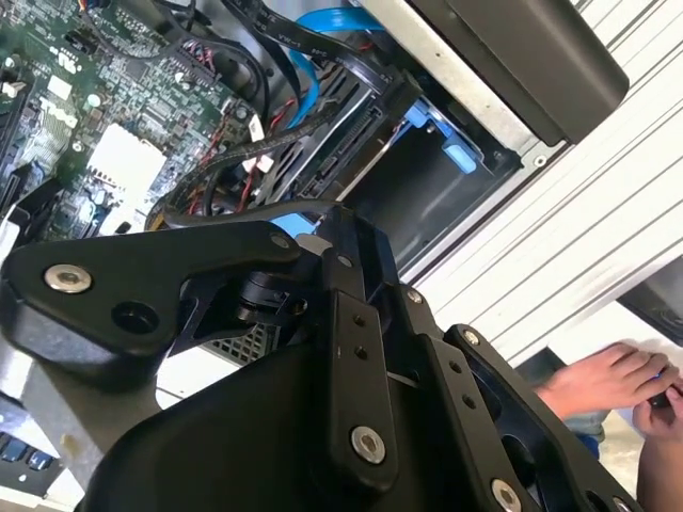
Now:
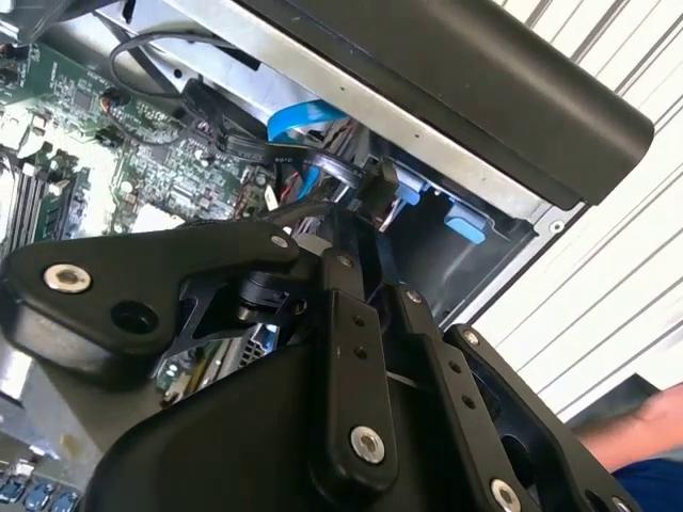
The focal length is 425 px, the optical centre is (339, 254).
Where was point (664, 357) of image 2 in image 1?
[574, 332]
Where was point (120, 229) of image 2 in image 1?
[78, 148]
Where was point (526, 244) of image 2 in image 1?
[510, 177]
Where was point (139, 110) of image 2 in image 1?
[118, 17]
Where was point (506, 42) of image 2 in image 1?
out of view
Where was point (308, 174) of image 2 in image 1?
[305, 101]
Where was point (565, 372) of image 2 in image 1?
[495, 337]
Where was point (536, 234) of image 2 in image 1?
[521, 166]
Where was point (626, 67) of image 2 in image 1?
hidden
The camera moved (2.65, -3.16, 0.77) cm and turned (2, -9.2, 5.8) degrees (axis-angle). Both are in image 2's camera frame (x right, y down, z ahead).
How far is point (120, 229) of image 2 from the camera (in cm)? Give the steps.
Match in image 1: (78, 148)
Lens distortion: small
With the camera's turn undone = (78, 148) rotated by (-2, 9.2, -5.8) degrees = (158, 193)
Parallax in x = 158 − 120 = 38 px
Pixels from centre = 158 − 339 = -181 px
Depth = (focal length × move right − pixels from centre × move ahead) / parallax = (425 × 2.65 − (-181) × 0.77) / 38 = (1126.25 − (-139.37)) / 38 = 1265.62 / 38 = 33.3 cm
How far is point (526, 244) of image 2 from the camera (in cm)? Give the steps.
Match in image 1: (510, 177)
Lens distortion: small
With the camera's turn undone = (510, 177) rotated by (-2, 9.2, -5.8) degrees = (585, 165)
Parallax in y = 165 − 244 = -79 px
Pixels from centre = 165 − 254 = -89 px
Depth = (focal length × move down − pixels from centre × move ahead) / parallax = (425 × (-3.16) − (-89) × 0.77) / (-79) = (-1343 − (-68.53)) / (-79) = -1274.47 / (-79) = 16.1 cm
